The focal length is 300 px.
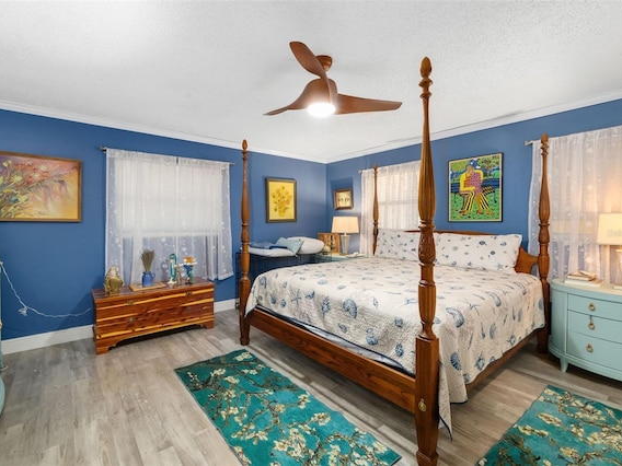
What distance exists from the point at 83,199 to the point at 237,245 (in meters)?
1.95

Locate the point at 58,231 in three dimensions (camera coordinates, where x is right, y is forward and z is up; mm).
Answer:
(-2650, 3017, 18)

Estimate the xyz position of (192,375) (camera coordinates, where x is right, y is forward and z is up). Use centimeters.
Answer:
(-99, 244, -118)

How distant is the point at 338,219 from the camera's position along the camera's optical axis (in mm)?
4878

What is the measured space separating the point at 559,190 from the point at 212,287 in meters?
3.82

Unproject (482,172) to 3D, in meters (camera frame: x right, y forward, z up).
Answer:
(2.02, 3.69, 0.72)

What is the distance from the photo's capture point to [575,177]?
10.0 feet

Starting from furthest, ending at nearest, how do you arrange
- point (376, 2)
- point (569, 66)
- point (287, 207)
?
point (287, 207) → point (569, 66) → point (376, 2)

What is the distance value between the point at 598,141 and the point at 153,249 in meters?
4.72

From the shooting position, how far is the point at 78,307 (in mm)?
3158

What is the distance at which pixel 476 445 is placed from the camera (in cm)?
176

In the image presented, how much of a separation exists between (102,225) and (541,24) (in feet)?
13.6

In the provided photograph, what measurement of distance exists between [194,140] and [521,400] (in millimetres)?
4259

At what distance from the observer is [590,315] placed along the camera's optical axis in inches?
97.7

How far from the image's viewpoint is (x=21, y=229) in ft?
9.23

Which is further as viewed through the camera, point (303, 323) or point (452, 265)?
point (452, 265)

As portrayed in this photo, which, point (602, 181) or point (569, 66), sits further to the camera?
point (602, 181)

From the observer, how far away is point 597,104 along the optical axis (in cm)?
296

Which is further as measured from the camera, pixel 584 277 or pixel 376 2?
pixel 584 277

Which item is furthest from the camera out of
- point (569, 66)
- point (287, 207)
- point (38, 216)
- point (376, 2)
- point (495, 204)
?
point (287, 207)

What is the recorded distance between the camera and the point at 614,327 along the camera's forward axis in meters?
2.37

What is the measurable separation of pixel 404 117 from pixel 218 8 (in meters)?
2.36

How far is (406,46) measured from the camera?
6.56ft
